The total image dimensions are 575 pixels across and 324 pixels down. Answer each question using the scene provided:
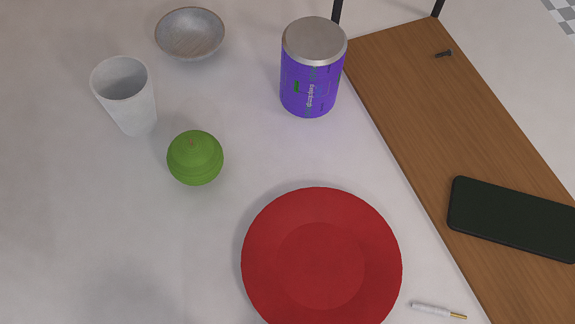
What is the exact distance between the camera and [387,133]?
0.589 metres

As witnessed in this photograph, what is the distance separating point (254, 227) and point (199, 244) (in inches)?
2.55

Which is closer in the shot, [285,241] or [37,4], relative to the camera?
[285,241]

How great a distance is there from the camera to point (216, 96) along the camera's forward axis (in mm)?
614

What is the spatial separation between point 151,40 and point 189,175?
0.250 meters

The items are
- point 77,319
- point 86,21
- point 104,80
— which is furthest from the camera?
point 86,21

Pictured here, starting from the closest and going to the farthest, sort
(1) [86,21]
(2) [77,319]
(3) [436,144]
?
(2) [77,319] < (3) [436,144] < (1) [86,21]

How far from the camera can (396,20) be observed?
0.694 m

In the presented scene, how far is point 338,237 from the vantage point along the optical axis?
1.717 feet

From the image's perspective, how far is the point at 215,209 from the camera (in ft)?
1.764

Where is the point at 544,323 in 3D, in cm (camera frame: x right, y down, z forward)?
(26.5, 16.6, 48.4)

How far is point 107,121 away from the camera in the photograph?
58.9cm

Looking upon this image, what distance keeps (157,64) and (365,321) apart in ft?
1.378

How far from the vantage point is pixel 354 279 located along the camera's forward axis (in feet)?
1.644

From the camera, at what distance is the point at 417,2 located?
2.339 ft

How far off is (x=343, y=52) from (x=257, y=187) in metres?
0.182

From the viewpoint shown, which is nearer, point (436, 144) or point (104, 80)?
point (104, 80)

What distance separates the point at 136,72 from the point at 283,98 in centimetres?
17.8

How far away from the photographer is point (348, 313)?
1.573 feet

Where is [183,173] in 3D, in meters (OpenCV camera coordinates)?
(-0.113, 0.012, 0.510)

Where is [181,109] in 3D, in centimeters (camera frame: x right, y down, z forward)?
(-13.5, -6.7, 60.2)

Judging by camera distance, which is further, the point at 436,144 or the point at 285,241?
the point at 436,144

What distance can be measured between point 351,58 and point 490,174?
0.235 metres
